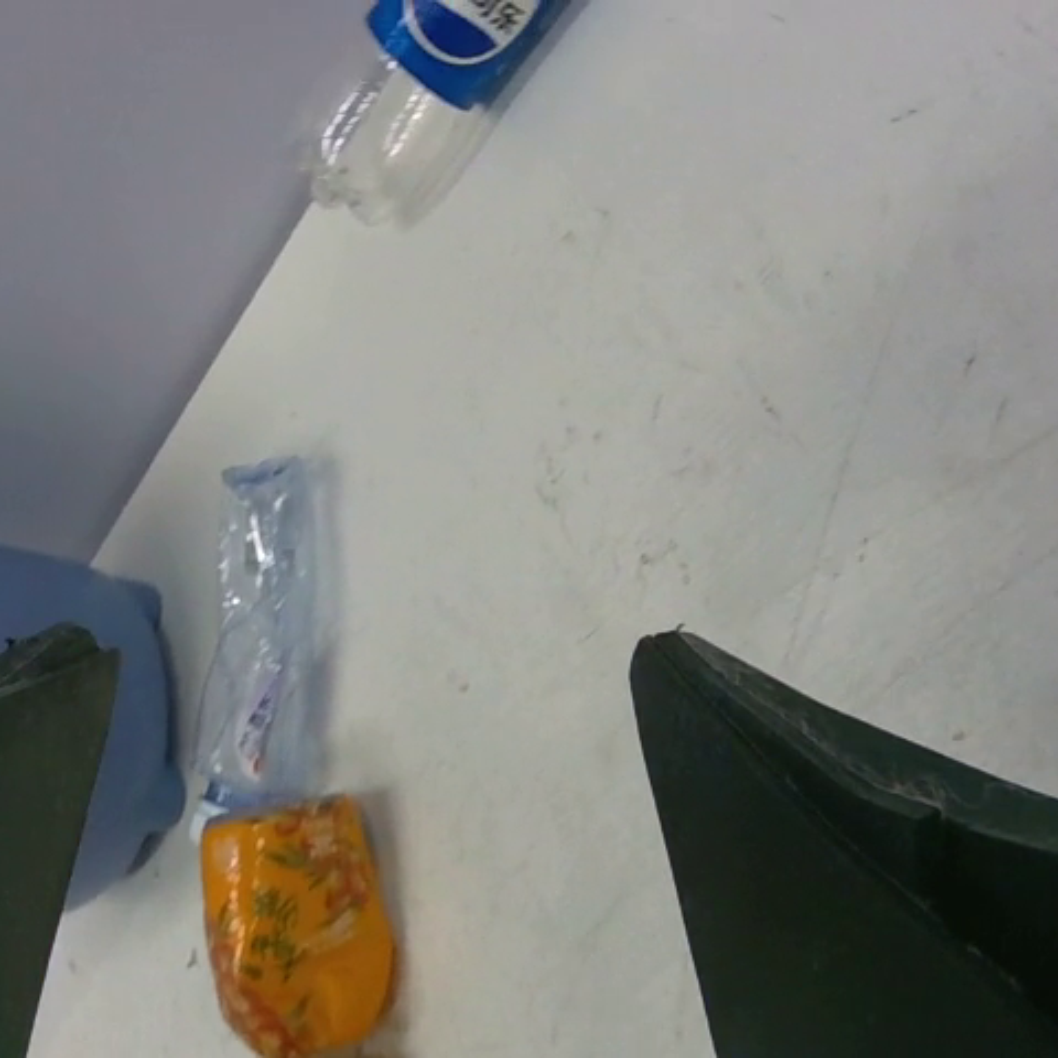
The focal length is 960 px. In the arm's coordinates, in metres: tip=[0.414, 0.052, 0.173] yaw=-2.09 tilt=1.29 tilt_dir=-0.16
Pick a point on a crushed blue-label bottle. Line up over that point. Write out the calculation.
Crushed blue-label bottle: pixel (433, 49)
Going straight down, the gripper lands at: (863, 693)
Gap right in the picture ≈ -0.110 m
Gap up in the picture ≈ 0.246 m
Picture right, in the arm's axes = (cos(yaw), sin(yaw)) = (cos(-2.09), sin(-2.09)) = (-0.496, -0.868)
Picture up, in the arm's axes = (-sin(yaw), cos(yaw)) = (0.868, -0.496)
Move = gap right * picture right + gap up * picture up = -0.110 * (-0.496, -0.868) + 0.246 * (0.868, -0.496) = (0.268, -0.027) m
Goal = tip + move = (0.414, 0.052) + (0.268, -0.027) = (0.682, 0.025) m
Distance to move = sqrt(0.268^2 + (-0.027)^2) = 0.269 m
Lined up to begin with (within 0.02 m)? 0.269 >= 0.02, so no
